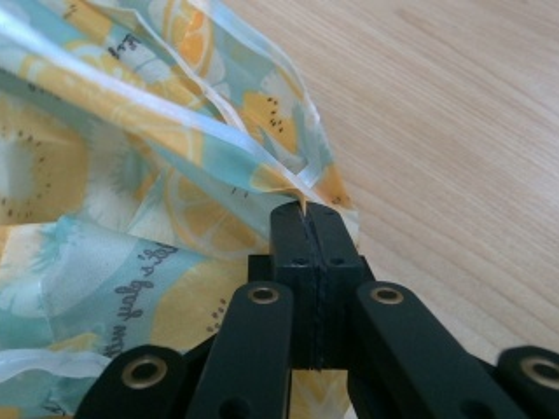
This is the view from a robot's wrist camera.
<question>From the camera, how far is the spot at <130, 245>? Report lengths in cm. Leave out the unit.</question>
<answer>10.6</answer>
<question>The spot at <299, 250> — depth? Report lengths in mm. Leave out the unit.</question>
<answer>85</answer>
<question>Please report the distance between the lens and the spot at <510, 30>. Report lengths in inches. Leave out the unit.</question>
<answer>7.6</answer>
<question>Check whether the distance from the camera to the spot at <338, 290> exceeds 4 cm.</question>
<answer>yes</answer>
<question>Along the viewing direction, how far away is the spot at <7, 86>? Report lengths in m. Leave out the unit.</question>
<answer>0.118</answer>
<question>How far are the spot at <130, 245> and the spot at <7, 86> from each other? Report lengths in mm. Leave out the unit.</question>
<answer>68</answer>
